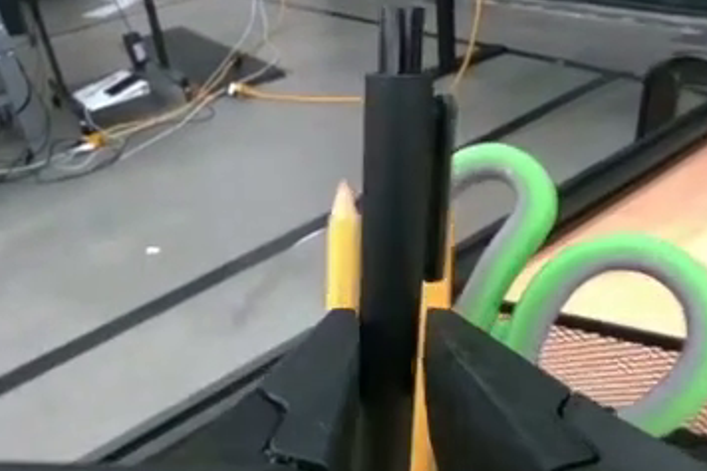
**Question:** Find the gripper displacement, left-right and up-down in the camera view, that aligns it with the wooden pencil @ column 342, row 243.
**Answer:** left: 0.7 centimeters, then up: 1.6 centimeters

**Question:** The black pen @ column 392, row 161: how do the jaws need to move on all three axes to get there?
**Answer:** right: 0.0 centimeters, then up: 3.2 centimeters, then back: 0.4 centimeters

